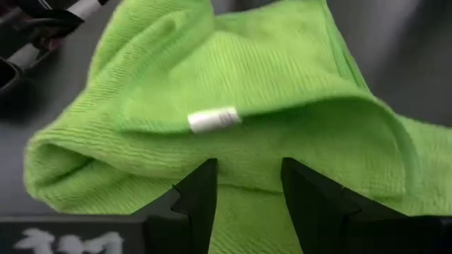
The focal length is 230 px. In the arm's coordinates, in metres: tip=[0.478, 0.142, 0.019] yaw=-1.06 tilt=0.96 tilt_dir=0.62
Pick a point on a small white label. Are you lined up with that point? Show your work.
Small white label: at (213, 119)
Spot straight below the gripper: (248, 166)
Gap right in the image ≈ -0.012 m
Gap up in the image ≈ 0.010 m
Image right, in the arm's axes = (cos(yaw), sin(yaw)) = (cos(-1.06), sin(-1.06)) = (0.489, -0.872)
Image up, in the arm's axes = (-sin(yaw), cos(yaw)) = (0.872, 0.489)
Move = gap right × image right + gap up × image up = -0.012 × (0.489, -0.872) + 0.010 × (0.872, 0.489) = (0.003, 0.015) m
New position = tip + move = (0.478, 0.142) + (0.003, 0.015) = (0.481, 0.157) m
Distance to move = √(0.003² + 0.015²) = 0.015 m
Lined up (within 0.02 m)? 0.015 < 0.02, so yes
